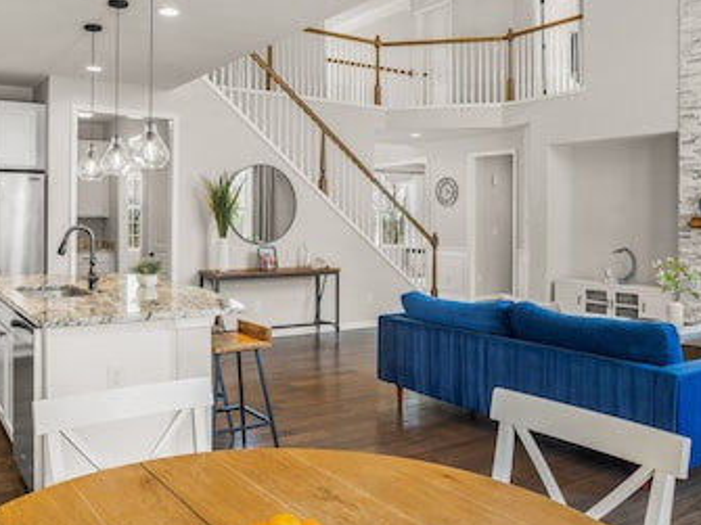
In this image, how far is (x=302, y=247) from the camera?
25.6ft

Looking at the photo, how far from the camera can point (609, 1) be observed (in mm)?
8017

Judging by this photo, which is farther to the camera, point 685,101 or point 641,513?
point 685,101

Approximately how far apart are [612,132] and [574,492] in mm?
5600

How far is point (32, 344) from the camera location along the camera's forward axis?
3.05 meters

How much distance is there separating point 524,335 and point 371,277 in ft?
13.7

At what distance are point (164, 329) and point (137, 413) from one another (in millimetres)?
1435

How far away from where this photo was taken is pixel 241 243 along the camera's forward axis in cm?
745

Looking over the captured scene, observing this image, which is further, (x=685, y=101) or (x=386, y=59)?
(x=386, y=59)

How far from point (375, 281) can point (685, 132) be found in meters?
3.67

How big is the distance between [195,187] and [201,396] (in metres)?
5.33

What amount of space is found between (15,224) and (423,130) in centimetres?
538

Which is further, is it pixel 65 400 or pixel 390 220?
pixel 390 220

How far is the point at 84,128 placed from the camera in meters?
9.19

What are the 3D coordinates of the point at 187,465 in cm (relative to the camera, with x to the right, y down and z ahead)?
(-40, 49, 168)

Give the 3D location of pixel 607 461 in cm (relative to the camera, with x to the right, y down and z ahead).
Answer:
(136, 105, 394)

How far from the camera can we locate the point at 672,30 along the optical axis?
7.52 meters

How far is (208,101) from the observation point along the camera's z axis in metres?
7.13

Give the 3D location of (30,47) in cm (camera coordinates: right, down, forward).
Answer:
(-250, -168, 508)

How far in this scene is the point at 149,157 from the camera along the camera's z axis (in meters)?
4.03

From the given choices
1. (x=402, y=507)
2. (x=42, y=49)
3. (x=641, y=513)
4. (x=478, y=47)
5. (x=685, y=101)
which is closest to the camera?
(x=402, y=507)

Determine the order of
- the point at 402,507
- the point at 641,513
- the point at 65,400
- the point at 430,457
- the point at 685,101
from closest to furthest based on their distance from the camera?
the point at 402,507 → the point at 65,400 → the point at 641,513 → the point at 430,457 → the point at 685,101

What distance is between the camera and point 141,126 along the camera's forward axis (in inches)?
320
